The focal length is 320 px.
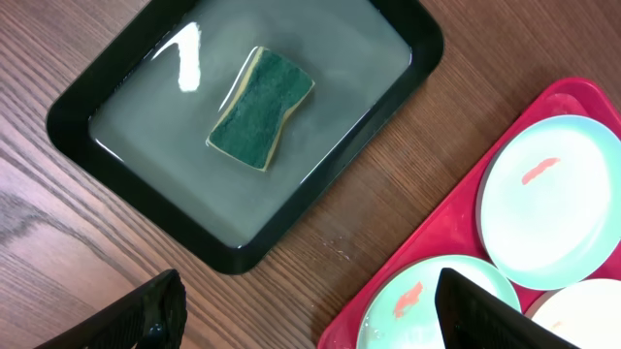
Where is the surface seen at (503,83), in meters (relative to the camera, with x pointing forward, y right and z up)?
(0.319, 0.196, 0.094)

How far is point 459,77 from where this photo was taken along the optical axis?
0.310 meters

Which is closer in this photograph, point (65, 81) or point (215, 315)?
point (65, 81)

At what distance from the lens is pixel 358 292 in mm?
314

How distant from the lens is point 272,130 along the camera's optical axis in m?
0.257

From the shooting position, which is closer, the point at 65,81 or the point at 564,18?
the point at 65,81

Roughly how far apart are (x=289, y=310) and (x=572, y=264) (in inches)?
12.40

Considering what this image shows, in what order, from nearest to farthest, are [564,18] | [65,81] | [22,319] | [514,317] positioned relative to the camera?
[514,317]
[65,81]
[22,319]
[564,18]

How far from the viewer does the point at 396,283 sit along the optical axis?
1.050ft

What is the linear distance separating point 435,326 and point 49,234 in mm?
381

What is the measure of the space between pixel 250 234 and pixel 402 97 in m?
0.181

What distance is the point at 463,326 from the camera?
0.260 feet

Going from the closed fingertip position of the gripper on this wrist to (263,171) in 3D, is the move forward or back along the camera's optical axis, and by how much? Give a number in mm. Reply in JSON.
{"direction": "forward", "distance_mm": 190}

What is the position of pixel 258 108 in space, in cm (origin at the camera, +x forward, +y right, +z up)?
(25.1, -4.1, 5.4)

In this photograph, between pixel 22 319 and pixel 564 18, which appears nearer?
pixel 22 319

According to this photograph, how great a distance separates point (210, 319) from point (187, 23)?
0.874 ft

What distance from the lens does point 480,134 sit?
0.321m

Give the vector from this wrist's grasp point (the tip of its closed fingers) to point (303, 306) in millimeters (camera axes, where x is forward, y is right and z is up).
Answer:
(217, -6, -97)

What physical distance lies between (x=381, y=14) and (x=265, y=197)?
198 millimetres

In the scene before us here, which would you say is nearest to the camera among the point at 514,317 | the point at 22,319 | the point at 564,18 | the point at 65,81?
the point at 514,317

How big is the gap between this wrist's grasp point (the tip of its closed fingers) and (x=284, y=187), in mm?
199

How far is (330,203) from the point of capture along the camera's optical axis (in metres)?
0.303

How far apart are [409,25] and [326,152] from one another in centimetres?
13.2

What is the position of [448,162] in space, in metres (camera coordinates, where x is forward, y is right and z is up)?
(0.319, 0.140, 0.013)

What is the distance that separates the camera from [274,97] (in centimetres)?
25.2

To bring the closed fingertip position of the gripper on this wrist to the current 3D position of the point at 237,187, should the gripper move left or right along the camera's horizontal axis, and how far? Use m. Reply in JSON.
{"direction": "left", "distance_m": 0.065}

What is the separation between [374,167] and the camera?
30.6cm
